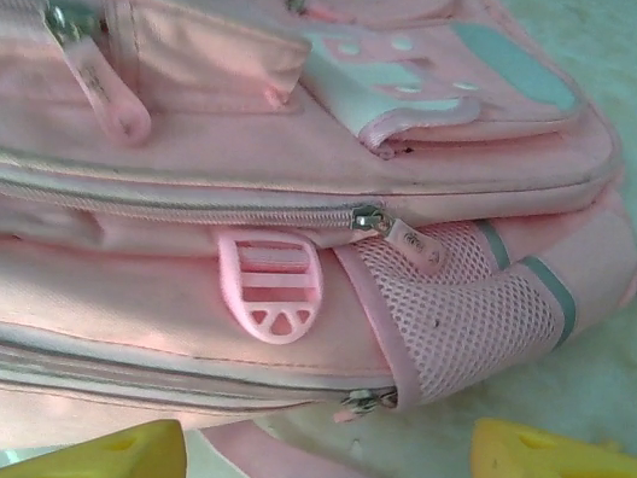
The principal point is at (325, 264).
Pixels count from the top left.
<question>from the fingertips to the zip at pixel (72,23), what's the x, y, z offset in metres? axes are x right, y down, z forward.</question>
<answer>(-0.070, -0.101, 0.035)</answer>
